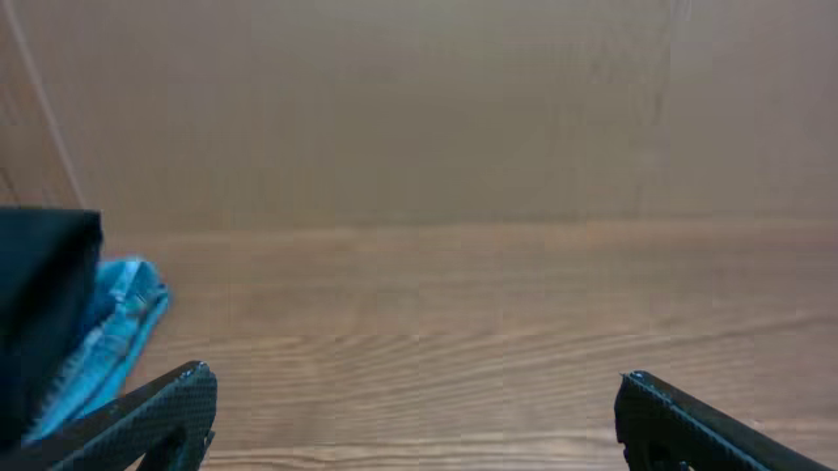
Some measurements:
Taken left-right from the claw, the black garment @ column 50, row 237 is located 265 millimetres left.
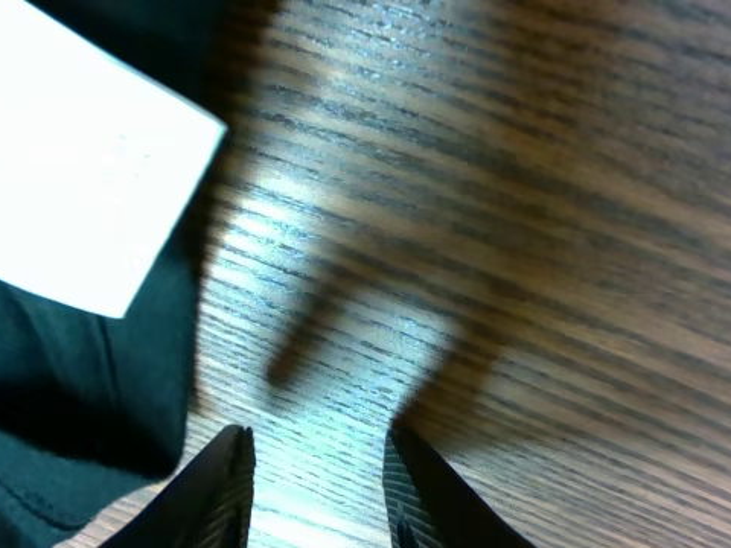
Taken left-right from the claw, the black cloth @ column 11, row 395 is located 73 millimetres left.
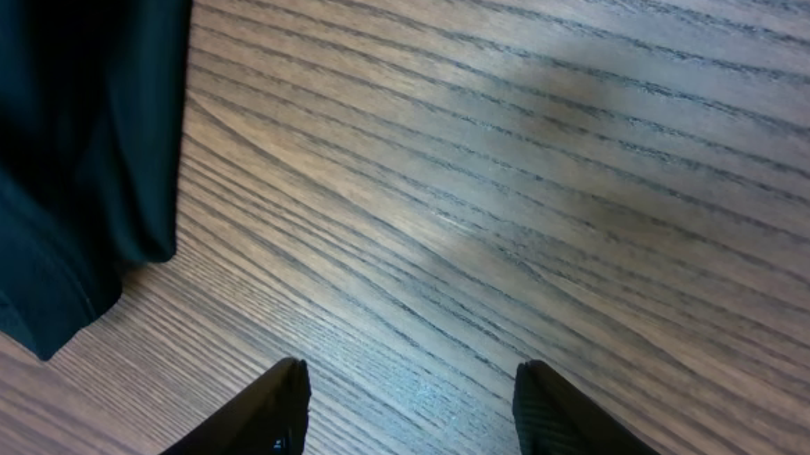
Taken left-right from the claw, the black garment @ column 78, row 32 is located 128 millimetres left.
